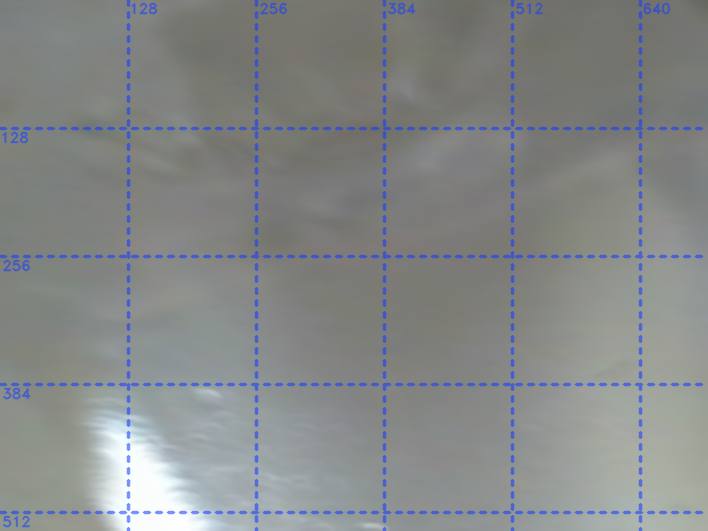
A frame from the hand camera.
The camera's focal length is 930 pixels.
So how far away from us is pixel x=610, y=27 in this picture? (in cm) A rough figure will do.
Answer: 11
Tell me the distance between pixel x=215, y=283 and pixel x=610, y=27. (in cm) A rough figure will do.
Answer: 6
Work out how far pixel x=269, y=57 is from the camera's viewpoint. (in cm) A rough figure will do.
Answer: 11
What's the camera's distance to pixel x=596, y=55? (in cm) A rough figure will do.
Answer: 12
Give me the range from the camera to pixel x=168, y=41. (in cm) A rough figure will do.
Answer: 11
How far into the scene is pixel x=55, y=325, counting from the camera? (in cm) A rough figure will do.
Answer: 12
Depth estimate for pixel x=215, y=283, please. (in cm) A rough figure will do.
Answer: 12
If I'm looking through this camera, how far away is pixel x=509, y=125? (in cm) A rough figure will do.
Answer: 12
